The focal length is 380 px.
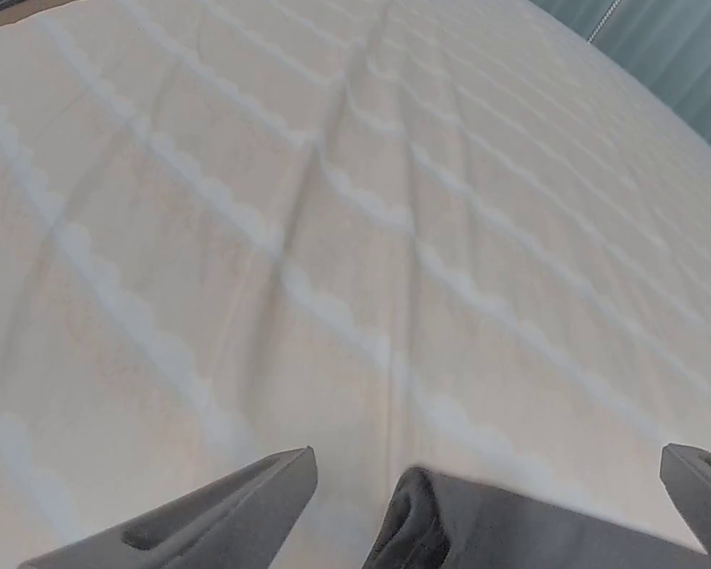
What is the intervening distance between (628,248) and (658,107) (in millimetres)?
821

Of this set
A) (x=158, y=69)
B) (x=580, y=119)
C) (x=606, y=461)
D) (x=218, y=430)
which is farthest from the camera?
(x=580, y=119)

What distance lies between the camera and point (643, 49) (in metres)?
0.907

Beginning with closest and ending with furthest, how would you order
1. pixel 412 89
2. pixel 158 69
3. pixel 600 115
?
1. pixel 158 69
2. pixel 412 89
3. pixel 600 115

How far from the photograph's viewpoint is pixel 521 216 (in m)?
0.279

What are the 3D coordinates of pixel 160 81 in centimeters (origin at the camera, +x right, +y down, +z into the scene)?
(-15.7, -14.8, 26.6)

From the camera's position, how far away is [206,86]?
27.6cm

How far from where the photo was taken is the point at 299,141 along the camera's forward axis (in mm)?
264

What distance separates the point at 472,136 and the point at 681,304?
0.269 meters

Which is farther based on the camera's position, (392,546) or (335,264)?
(335,264)

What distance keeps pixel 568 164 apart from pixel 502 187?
12.8 cm

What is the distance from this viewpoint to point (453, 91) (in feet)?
1.192

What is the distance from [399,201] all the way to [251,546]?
0.704ft

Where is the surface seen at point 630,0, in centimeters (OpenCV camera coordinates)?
(85.5, -100.0, 84.3)

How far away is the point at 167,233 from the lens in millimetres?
202

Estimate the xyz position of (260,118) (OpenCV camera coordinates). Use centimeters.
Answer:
(-7.4, -11.8, 27.0)

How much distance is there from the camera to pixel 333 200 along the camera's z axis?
0.241 meters

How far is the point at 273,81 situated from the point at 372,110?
0.285ft

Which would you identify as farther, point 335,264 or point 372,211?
point 372,211

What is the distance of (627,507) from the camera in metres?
0.162

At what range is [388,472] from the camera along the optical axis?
16.2 cm

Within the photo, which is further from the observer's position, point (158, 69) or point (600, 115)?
point (600, 115)
